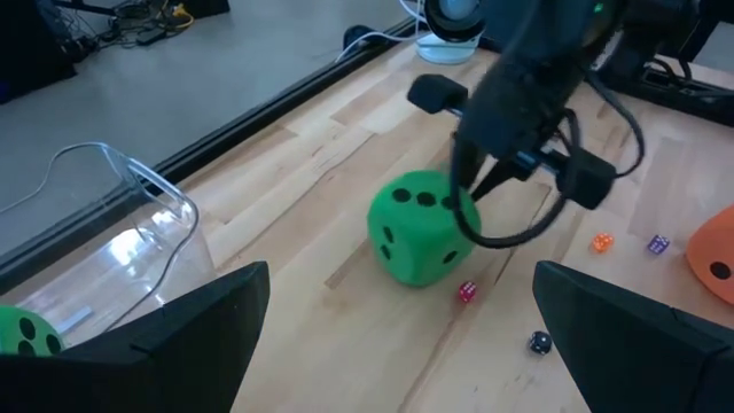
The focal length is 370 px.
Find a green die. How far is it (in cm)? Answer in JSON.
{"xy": [421, 244], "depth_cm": 29.7}
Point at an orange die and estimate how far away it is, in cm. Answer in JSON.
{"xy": [602, 241], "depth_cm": 37.9}
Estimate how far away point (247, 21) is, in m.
2.862
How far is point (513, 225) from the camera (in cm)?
40.5
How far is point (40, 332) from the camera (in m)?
0.265
